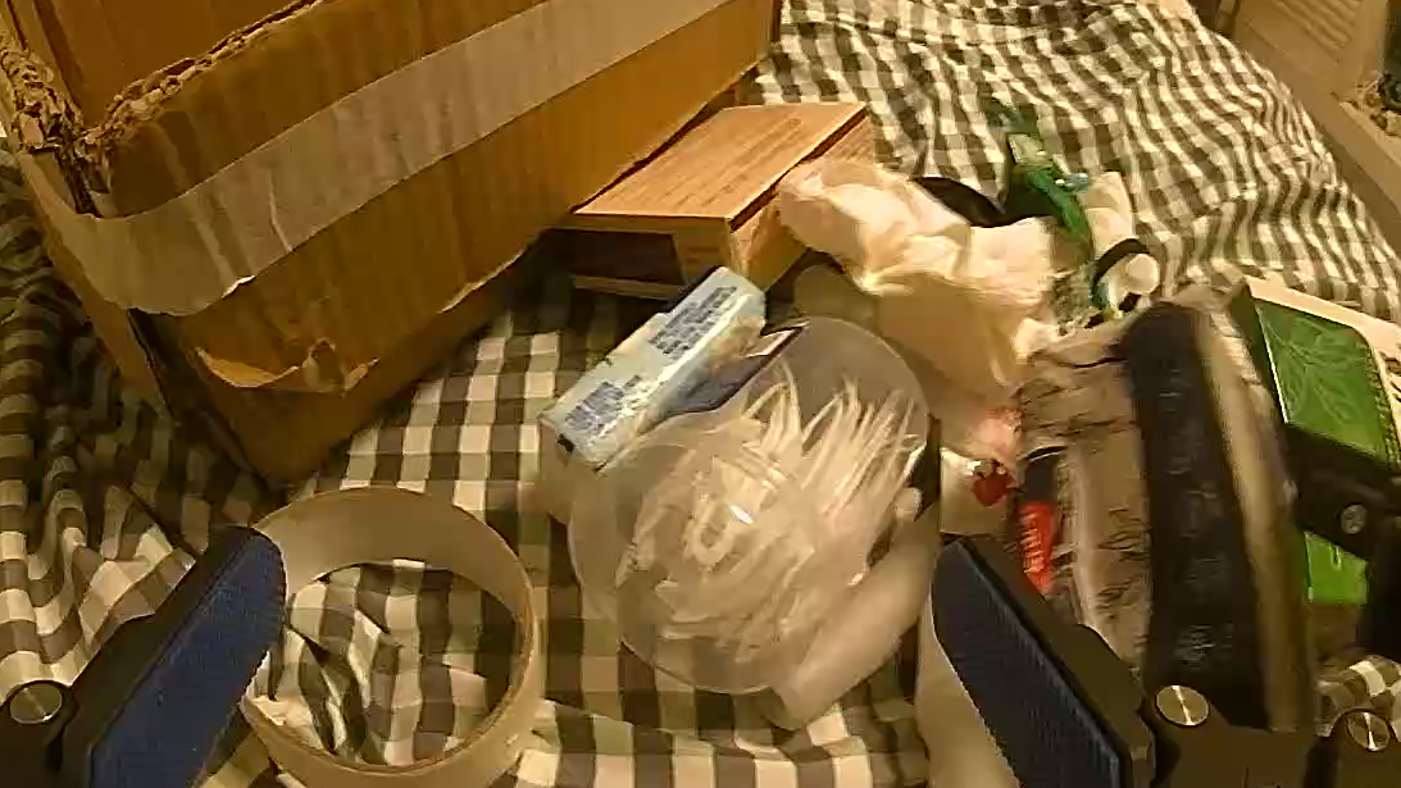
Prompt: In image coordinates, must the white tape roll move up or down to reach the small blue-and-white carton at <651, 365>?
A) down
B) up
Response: B

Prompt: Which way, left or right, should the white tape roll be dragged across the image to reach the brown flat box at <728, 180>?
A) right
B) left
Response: A

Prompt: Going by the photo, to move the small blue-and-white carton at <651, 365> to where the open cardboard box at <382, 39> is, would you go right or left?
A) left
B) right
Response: A

